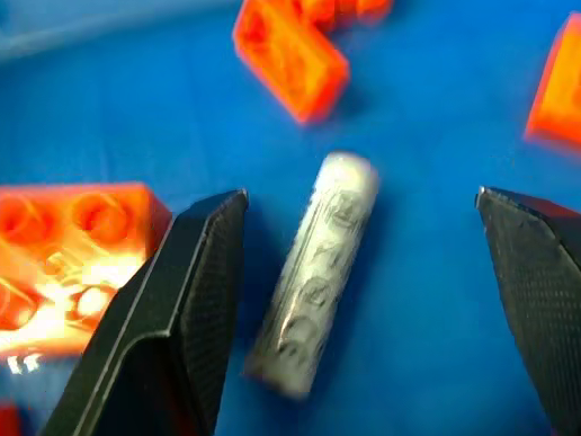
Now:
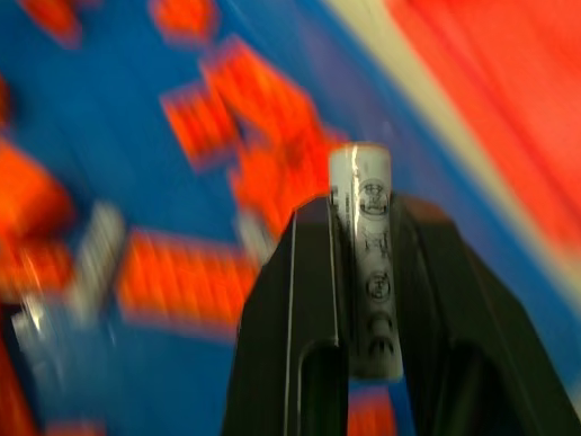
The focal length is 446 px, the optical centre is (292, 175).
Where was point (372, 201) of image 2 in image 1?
moved
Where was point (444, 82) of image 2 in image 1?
out of view
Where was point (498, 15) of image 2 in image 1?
out of view
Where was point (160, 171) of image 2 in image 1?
out of view
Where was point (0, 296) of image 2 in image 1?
out of view
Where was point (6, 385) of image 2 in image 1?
out of view
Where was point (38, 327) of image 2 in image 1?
out of view
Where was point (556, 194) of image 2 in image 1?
out of view
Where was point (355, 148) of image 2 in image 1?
moved
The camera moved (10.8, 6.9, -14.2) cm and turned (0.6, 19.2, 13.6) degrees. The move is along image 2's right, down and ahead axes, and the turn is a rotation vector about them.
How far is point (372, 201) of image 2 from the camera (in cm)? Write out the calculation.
Match in image 1: it moved, so can't triangulate
Estimated depth ≈ 8.8 cm
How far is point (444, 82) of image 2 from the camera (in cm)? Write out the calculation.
Match in image 1: out of view, so can't triangulate
Estimated depth ≈ 28.4 cm
